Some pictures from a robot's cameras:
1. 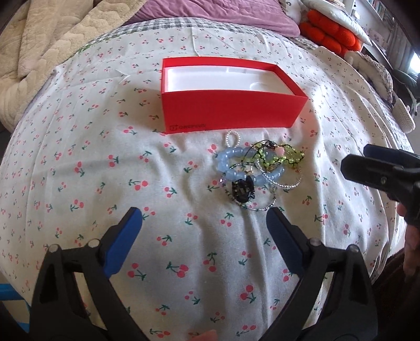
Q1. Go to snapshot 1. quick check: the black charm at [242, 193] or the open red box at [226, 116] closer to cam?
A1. The black charm is closer to the camera.

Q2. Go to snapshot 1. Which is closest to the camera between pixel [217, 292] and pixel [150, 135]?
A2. Looks like pixel [217, 292].

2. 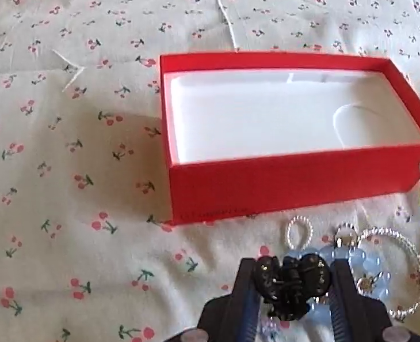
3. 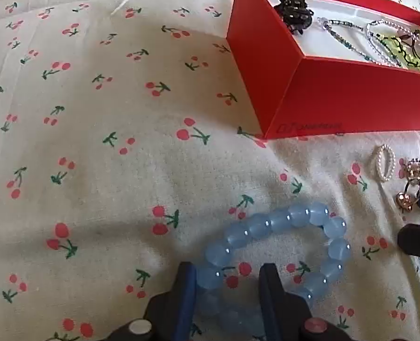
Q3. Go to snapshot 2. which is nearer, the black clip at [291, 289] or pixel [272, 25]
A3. It's the black clip at [291, 289].

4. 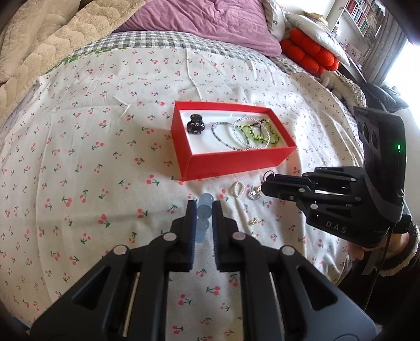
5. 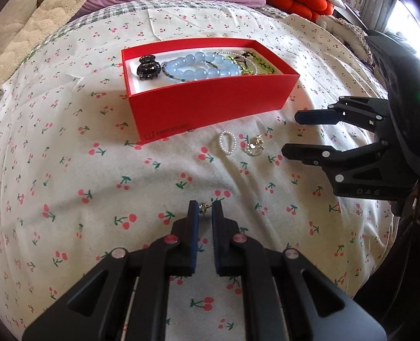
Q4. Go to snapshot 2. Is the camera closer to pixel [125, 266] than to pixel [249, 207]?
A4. yes

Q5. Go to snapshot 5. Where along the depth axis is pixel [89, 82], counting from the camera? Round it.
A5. Looks like 16 cm.

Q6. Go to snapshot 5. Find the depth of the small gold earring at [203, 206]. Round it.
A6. I'd say 13 cm.

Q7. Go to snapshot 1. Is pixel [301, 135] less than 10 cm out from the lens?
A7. no

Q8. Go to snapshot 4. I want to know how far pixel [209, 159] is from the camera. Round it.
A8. About 18 cm from the camera.

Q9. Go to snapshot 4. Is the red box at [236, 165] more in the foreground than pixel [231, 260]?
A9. no

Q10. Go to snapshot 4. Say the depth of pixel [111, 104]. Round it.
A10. Roughly 24 cm from the viewpoint.

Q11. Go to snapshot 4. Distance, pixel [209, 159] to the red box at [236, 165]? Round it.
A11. Looks like 5 cm.

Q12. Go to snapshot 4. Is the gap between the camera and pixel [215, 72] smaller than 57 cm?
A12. yes

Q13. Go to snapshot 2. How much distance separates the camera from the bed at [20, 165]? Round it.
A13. About 22 cm.

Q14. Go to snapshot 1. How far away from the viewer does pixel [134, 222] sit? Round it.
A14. I'd estimate 9 cm.

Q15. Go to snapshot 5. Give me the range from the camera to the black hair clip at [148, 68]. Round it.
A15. Roughly 13 cm.

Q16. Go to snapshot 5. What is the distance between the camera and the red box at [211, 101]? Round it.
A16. Maybe 14 cm.

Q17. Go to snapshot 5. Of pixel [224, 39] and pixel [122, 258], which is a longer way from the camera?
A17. Pixel [224, 39], it's more distant.

